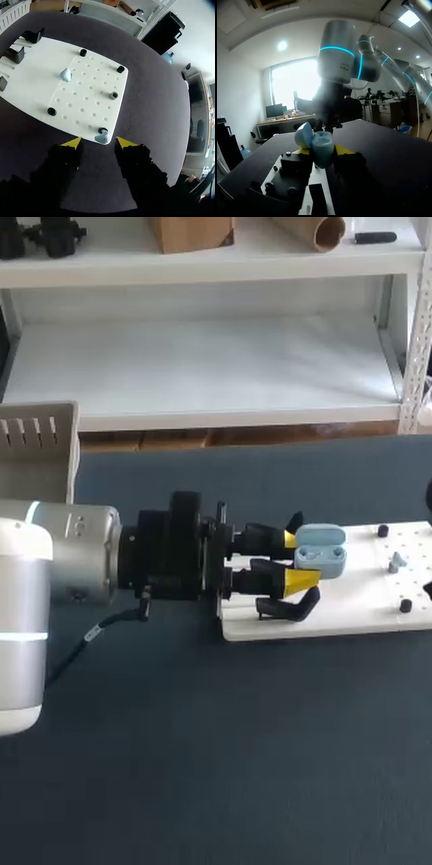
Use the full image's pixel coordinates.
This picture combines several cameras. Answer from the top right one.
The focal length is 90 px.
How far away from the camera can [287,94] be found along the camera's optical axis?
103.93 inches

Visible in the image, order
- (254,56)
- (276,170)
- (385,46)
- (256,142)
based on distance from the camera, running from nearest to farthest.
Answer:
1. (276,170)
2. (256,142)
3. (254,56)
4. (385,46)

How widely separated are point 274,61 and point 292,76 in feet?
2.57

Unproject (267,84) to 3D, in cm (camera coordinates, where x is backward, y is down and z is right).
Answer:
(-255.5, -74.7, -180.1)

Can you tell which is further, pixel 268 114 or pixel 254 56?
pixel 268 114

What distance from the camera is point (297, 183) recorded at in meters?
0.05

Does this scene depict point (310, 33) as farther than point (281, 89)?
No

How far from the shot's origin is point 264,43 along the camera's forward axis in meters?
1.41

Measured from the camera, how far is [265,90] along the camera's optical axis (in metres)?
2.55

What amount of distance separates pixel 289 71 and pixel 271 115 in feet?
4.72

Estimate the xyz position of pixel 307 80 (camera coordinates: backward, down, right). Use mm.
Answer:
(-2664, -798, -491)

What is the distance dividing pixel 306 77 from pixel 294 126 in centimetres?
148.3

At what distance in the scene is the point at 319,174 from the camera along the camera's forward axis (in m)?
0.18

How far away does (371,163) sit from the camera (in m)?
0.19

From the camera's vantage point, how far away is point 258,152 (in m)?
0.33

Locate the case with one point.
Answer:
[321,150]

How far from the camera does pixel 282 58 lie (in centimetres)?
227.8

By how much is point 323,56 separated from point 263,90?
308.5cm
